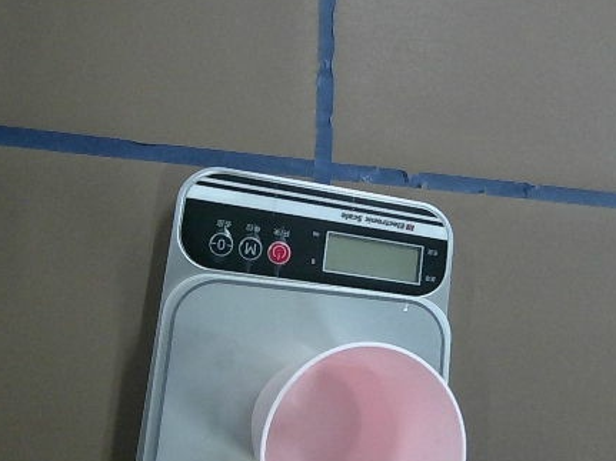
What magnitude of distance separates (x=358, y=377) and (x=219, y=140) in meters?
0.146

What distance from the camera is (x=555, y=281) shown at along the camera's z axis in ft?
1.298

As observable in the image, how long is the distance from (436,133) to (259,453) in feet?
0.749

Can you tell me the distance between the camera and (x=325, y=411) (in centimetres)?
31.9

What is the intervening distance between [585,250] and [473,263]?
78 mm

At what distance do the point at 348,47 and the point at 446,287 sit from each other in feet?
0.489

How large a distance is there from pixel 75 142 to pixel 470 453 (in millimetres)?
270

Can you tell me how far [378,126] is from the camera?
0.382m

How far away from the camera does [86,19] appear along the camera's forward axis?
353 mm

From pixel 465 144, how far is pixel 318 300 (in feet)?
0.464

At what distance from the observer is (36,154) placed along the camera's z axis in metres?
0.339

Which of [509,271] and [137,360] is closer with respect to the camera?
[137,360]

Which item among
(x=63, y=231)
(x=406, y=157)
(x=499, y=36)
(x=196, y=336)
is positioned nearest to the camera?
(x=196, y=336)

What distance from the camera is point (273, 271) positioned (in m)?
0.336

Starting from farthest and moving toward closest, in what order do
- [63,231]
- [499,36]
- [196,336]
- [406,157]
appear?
[499,36], [406,157], [63,231], [196,336]

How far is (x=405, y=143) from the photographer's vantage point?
1.263 feet

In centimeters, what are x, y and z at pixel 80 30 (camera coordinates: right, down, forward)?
(-11.7, -10.3, 35.1)

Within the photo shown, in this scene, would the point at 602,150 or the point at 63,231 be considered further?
the point at 602,150

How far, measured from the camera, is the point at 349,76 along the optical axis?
0.382 metres

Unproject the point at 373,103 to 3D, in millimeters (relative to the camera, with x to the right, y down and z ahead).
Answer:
(38, -74, 383)

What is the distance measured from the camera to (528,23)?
41.5 cm

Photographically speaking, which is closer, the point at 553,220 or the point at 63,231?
the point at 63,231

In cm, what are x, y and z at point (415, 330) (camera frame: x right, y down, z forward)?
(5.4, 5.1, 33.4)
